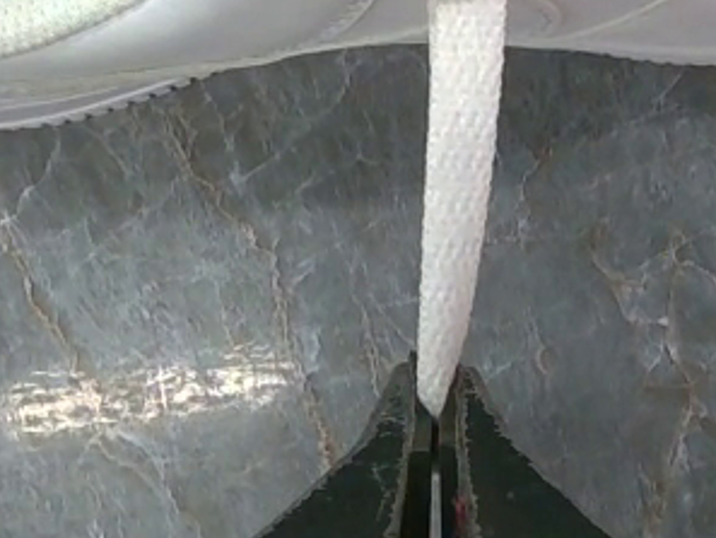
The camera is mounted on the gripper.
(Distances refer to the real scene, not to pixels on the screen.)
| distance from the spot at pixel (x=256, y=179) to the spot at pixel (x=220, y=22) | 9.2 cm |
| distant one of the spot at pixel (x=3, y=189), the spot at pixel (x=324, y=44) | the spot at pixel (x=3, y=189) |
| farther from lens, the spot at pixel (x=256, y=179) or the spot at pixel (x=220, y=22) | the spot at pixel (x=256, y=179) |
